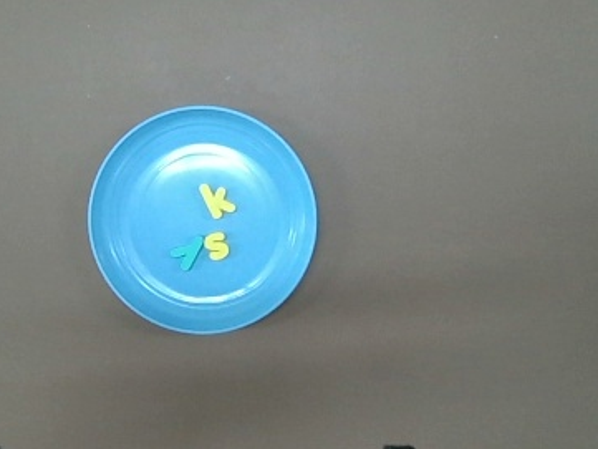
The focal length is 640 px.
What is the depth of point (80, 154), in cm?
57.7
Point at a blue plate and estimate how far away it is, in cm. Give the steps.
Position in the image: (202, 197)
Edges: (202, 106), (202, 333)
Size in the image = 333 - 106 = 227 px
Real size ≈ 19.7 cm
Distance = focal length · real size / size in the image = 640 · 19.7 / 227 = 55.5 cm
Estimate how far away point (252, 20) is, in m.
0.56
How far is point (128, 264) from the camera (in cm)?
56.9
